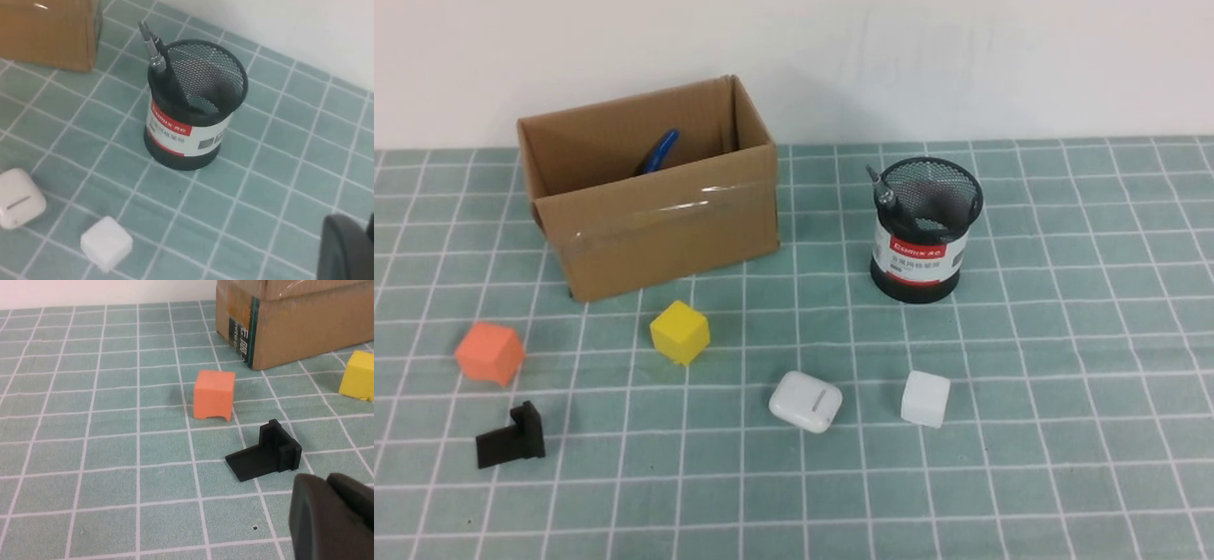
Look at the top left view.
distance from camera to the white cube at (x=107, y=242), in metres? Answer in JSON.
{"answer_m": 0.446}
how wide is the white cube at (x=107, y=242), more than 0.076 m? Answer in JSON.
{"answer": false}
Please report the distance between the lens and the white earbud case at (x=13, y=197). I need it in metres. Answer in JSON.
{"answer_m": 0.448}
